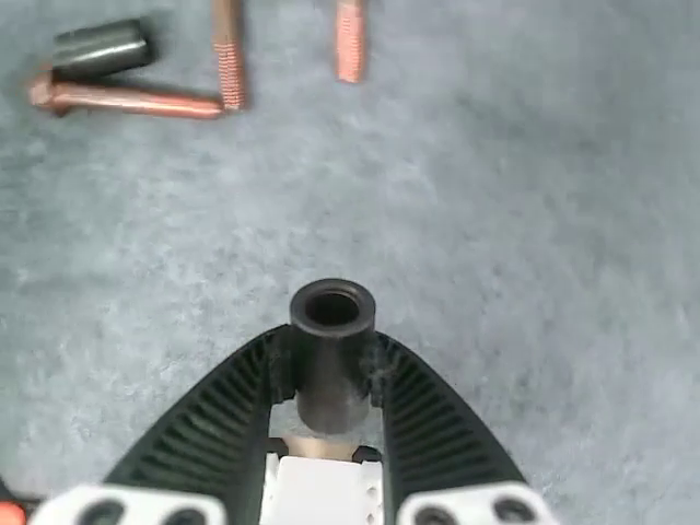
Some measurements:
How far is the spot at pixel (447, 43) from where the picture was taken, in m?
0.207 m
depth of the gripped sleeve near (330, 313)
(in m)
0.126 m
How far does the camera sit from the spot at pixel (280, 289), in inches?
9.4 in
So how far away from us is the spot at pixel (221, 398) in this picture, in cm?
10.1 cm
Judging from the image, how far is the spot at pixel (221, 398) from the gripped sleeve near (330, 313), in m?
0.035 m
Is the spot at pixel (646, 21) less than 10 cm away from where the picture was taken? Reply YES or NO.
NO
